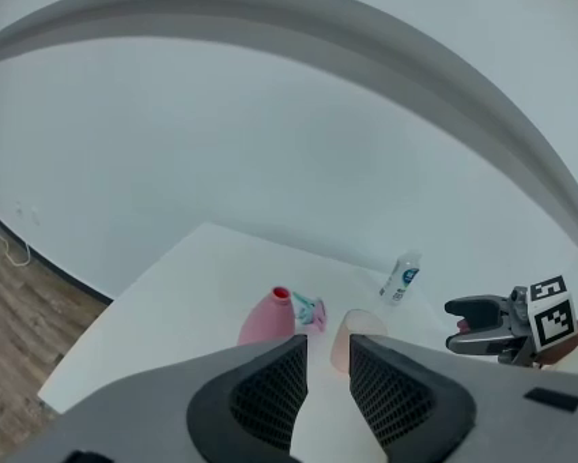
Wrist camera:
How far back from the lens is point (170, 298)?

around 0.367 m

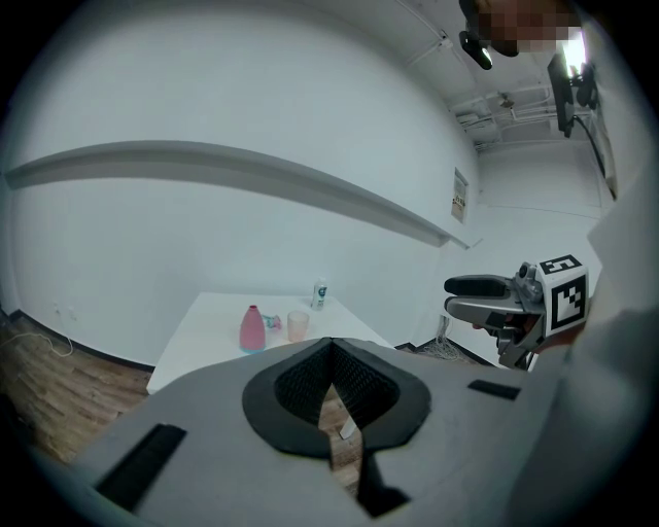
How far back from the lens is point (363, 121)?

around 0.765 m

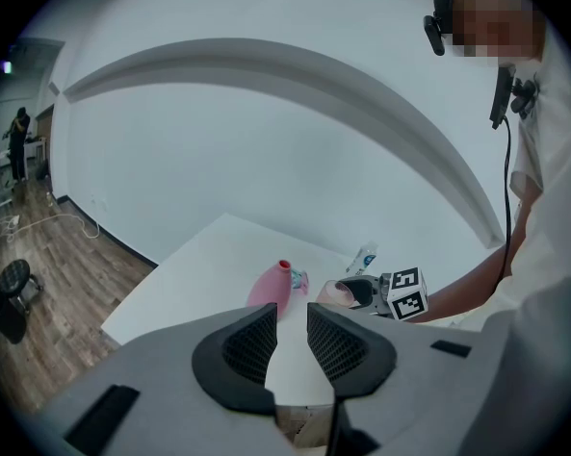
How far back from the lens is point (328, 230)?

around 0.709 m

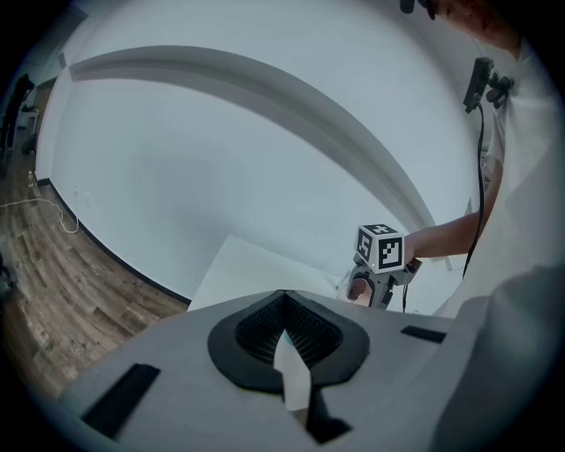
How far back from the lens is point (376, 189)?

around 0.699 m

